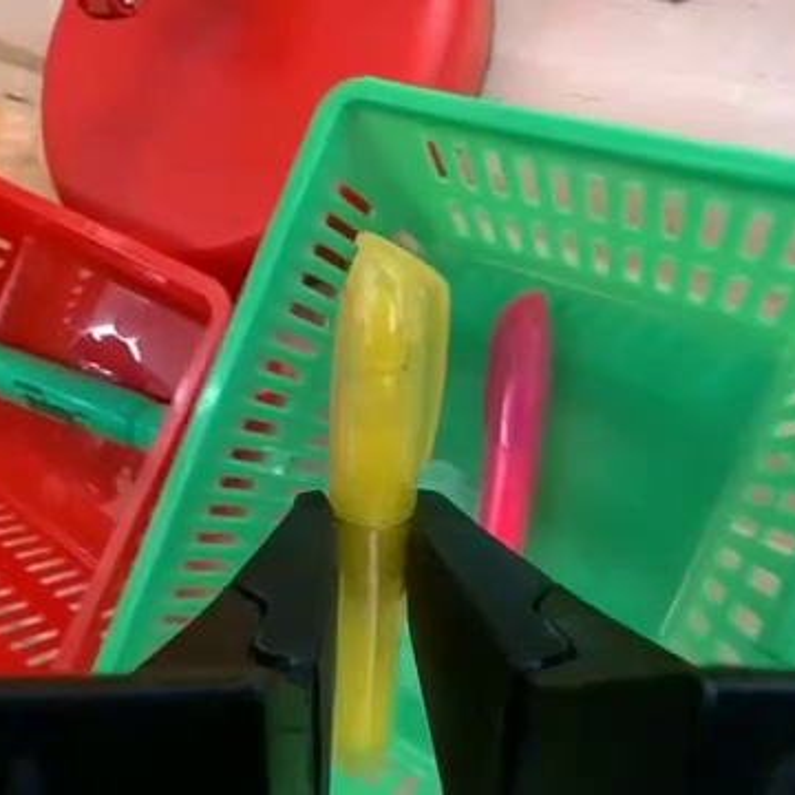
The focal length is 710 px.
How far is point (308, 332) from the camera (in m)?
0.166
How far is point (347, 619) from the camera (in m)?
0.098
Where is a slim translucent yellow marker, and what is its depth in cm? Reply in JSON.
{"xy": [394, 316], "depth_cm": 9.3}
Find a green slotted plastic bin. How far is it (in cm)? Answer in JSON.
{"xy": [758, 277], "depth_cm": 13.2}
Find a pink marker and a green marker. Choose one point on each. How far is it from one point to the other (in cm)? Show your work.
Pink marker: pixel (517, 387), depth ≈ 16.9 cm
Green marker: pixel (32, 383), depth ≈ 23.0 cm
Difference in the image plane ≈ 13.9 cm
Depth difference = 23.0 − 16.9 = 6.1 cm
Total distance = √(difference in the image plane² + depth difference²) = √(13.9² + 6.1²) = 15.2 cm
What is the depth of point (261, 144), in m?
0.193
